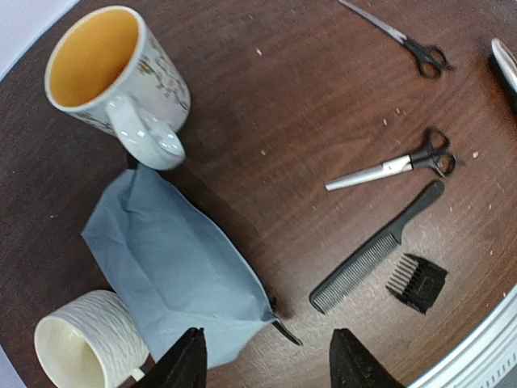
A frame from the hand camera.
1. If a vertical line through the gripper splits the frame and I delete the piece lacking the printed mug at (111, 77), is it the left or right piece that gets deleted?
right
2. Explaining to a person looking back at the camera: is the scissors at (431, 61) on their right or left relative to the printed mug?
left
